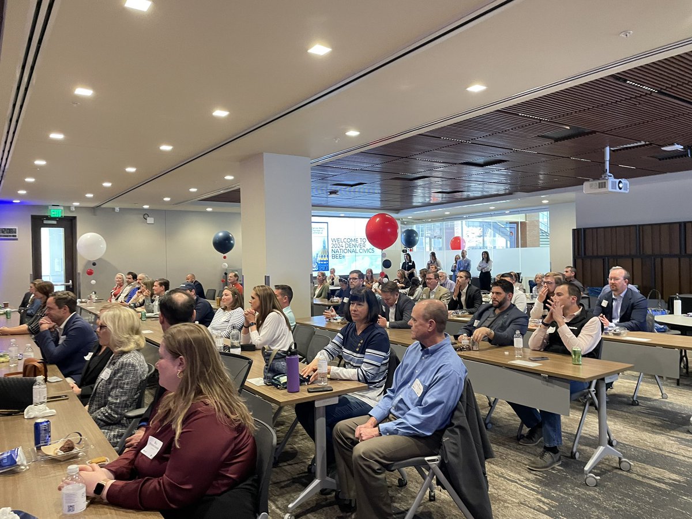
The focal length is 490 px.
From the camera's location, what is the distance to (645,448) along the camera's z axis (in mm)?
4066

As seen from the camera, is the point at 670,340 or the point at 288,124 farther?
the point at 288,124

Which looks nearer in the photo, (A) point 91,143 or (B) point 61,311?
(B) point 61,311

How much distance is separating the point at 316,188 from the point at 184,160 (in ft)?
14.3

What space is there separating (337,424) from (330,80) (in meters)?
2.95

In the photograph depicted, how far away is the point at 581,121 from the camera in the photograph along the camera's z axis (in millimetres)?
6168

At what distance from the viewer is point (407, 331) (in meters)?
5.68

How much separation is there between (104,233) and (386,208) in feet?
29.8

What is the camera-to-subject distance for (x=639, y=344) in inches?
191

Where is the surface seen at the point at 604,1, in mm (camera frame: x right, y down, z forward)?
(1613, -1613, 3055)

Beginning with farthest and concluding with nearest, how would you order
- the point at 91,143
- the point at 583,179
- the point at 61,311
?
the point at 583,179
the point at 91,143
the point at 61,311

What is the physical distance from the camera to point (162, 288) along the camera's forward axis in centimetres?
850

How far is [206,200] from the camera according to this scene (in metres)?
13.8

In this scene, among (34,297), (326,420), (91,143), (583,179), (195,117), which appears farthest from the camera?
(583,179)

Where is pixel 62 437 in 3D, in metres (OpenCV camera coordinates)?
(-1.36, 0.85, 2.34)

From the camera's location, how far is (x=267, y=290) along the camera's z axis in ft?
14.9

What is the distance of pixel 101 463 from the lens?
2.00m

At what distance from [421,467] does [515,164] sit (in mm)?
7449

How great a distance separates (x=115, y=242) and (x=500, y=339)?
13119 mm

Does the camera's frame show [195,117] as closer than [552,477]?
No

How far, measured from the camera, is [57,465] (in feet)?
6.63

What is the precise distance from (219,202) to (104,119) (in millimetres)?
8980

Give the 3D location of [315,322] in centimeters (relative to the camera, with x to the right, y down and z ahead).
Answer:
(-43, 86, 675)
